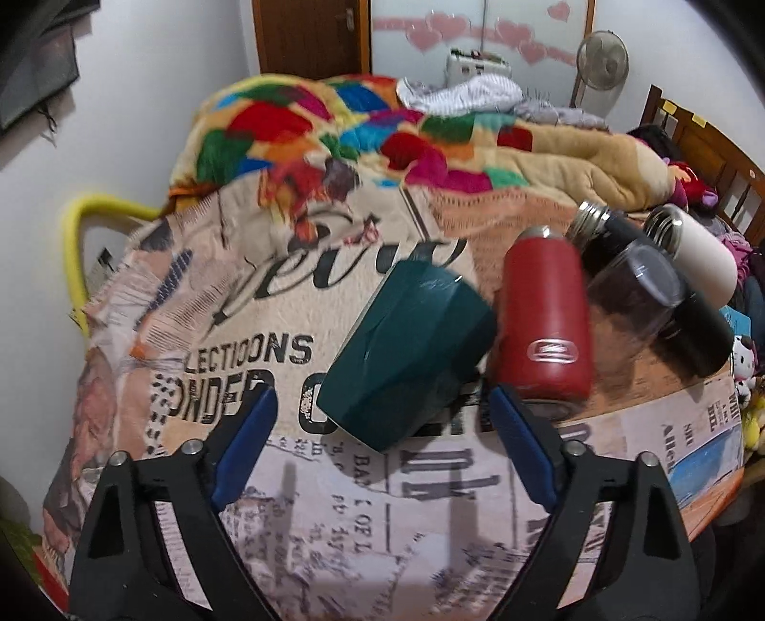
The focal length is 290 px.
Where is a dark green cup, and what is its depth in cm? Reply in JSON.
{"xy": [406, 354], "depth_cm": 12.6}
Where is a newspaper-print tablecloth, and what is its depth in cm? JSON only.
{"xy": [334, 501], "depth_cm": 14.1}
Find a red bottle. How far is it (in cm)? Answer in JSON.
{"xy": [543, 320], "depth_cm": 13.6}
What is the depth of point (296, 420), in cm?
16.9
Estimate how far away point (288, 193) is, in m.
0.376
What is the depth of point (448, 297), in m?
0.129
